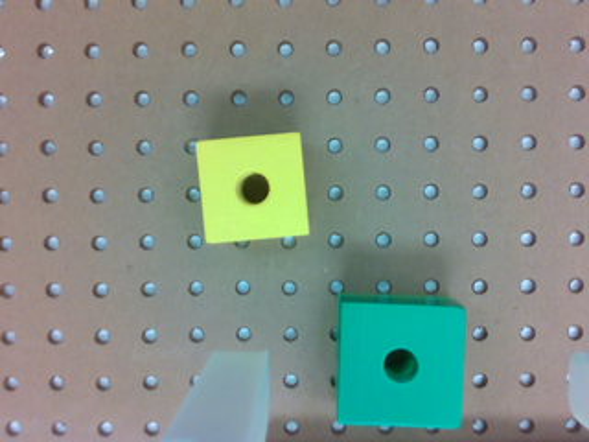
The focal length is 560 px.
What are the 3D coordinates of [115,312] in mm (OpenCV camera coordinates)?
(-97, 50, 304)

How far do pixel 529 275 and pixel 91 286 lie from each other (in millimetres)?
233

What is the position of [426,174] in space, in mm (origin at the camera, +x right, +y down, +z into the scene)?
(69, -24, 299)

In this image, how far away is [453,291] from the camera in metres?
0.302

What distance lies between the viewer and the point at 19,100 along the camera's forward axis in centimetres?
30.0

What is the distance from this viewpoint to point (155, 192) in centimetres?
30.1

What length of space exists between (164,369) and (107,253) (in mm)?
69

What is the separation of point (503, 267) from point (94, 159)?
0.224m

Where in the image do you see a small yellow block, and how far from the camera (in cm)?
(251, 186), 29.6 cm

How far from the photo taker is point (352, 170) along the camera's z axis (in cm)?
29.9

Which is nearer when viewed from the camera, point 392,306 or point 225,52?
point 392,306

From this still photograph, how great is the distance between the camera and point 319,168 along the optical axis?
299 millimetres

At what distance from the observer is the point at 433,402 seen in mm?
274

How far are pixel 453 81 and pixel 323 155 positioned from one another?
0.078m

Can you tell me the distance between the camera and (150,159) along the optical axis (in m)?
0.300

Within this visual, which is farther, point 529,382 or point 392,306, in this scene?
point 529,382

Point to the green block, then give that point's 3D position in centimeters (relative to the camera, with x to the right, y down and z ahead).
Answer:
(400, 361), at (5.4, 7.4, 29.4)

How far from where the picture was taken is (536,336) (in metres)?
0.303
